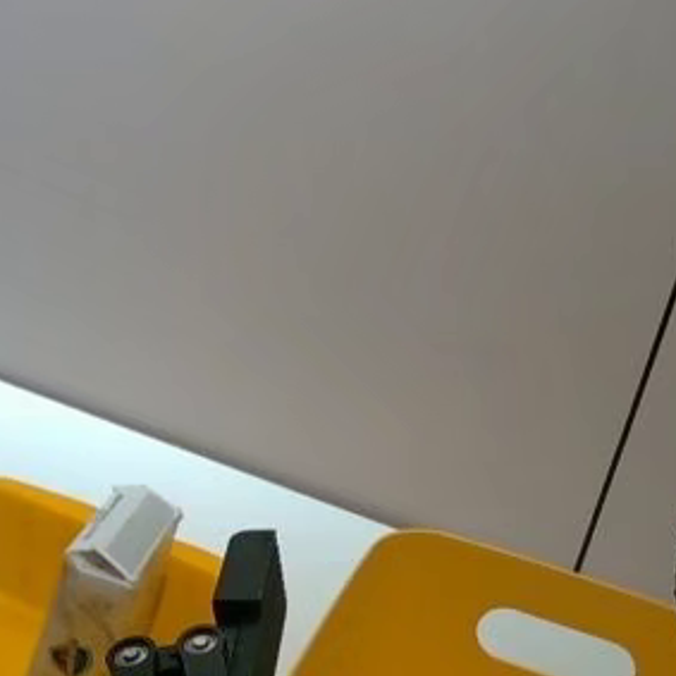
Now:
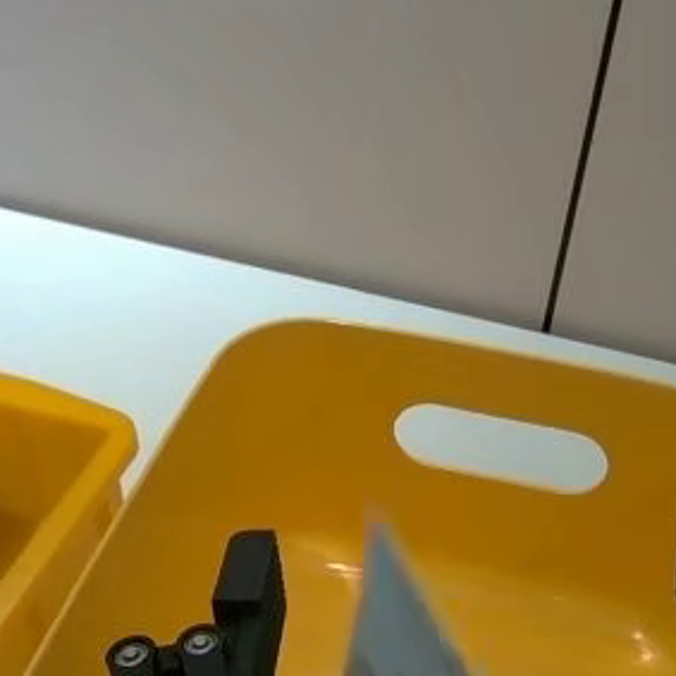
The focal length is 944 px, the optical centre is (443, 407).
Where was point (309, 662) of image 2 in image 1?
out of view
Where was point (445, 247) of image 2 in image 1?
[497, 510]
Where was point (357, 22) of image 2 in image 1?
[462, 338]
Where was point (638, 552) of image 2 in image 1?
out of view
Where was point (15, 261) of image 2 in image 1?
[156, 474]
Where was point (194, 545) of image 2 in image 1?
out of view
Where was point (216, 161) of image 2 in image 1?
[328, 421]
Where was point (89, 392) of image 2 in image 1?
hidden
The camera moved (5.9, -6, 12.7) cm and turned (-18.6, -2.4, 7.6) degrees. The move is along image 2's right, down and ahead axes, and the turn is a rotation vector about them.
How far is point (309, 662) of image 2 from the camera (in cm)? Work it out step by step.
Match in image 1: out of view, so can't triangulate
Depth by eye ≈ 36.7 cm
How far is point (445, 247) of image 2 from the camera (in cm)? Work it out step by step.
Match in image 1: (497, 510)
Lens distortion: small
Corrected for the turn = (497, 510) rotated by (18.6, 2.4, -7.6) degrees = (531, 190)
Disparity in x = 531 − 445 = 86 px
Pixels from centre = 531 − 443 = 88 px
Depth = (focal length × move right − pixels from centre × move ahead) ÷ disparity = (944 × 5.9 − 88 × 12.7) ÷ 86 = (5569.6 − 1117.6) ÷ 86 = 4452 ÷ 86 = 51.8 cm
